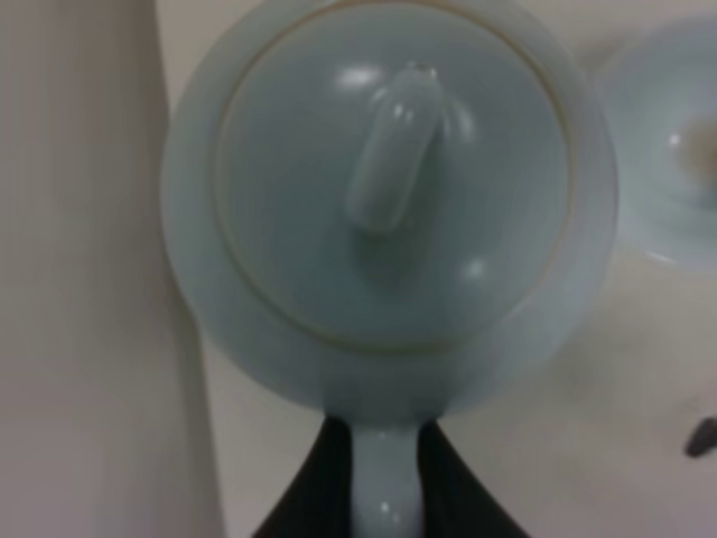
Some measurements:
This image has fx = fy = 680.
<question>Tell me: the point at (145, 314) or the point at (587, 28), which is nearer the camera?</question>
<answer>The point at (587, 28)</answer>
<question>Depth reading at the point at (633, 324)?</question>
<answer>8.6 inches</answer>
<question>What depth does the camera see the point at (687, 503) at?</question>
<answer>8.4 inches</answer>
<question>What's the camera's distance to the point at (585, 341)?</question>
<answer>8.9 inches</answer>
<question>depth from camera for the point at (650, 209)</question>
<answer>8.0 inches</answer>
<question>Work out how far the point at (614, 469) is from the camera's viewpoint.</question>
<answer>9.0 inches</answer>
